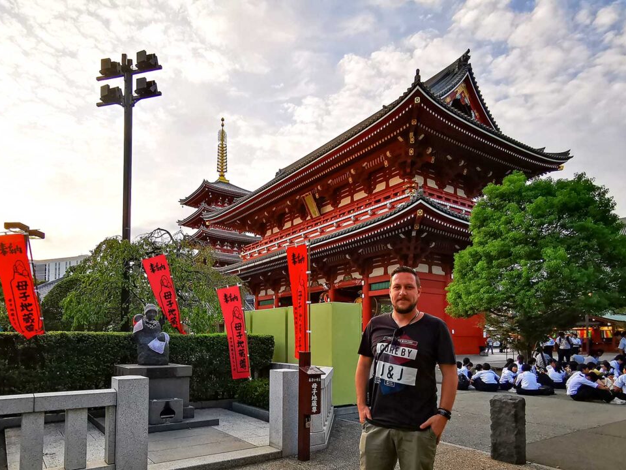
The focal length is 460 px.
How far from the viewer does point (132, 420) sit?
15.0 ft

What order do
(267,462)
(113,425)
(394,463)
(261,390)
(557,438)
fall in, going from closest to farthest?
(394,463) → (113,425) → (267,462) → (557,438) → (261,390)

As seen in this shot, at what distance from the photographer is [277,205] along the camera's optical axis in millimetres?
25016

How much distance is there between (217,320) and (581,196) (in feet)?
34.1

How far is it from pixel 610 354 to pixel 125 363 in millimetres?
24755

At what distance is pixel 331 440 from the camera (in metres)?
6.55

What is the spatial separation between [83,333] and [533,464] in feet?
23.6

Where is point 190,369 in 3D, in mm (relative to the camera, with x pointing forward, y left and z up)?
(7808, 2128, -2328)

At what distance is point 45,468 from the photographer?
174 inches

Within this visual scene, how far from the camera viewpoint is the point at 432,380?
3.08 m

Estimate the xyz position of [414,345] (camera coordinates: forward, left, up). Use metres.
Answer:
(3.04, -0.65, -0.72)

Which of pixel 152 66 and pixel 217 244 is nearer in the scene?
pixel 152 66

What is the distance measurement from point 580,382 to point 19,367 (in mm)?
10993

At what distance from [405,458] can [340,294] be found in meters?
18.3

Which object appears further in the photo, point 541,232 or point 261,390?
point 541,232

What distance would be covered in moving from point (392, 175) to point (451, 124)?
319 centimetres

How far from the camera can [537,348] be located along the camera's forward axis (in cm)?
1492

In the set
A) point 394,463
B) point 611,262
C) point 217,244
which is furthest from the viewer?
point 217,244

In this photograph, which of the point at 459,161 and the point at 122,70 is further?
the point at 459,161

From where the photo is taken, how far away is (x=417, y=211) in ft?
49.3

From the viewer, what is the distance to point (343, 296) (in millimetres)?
21397

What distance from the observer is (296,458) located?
18.6ft

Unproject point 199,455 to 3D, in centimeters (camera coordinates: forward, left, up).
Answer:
(561, 141, -275)
